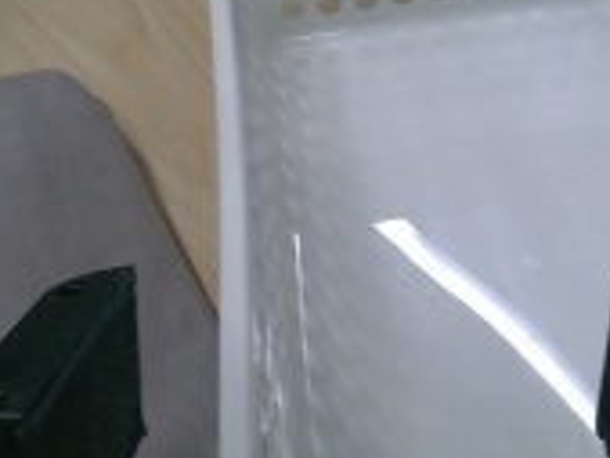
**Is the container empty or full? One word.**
Empty

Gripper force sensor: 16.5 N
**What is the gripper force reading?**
It reads 16.5 N.

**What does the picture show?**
A close view into a white plastic basket on a light wood surface, with a grey item beside it and dark gripper fingers at the edges.

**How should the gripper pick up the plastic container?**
Grip it firmly by the thin upper rim of a side wall and lift it slowly, keeping it level.

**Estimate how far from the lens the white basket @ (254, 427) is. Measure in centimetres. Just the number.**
14.2

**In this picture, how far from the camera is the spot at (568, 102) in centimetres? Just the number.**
28.0

